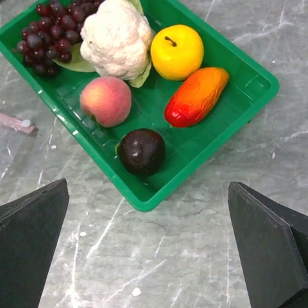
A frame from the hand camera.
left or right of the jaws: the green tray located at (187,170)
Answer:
Right.
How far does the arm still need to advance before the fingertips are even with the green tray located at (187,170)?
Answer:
About 0.120 m.
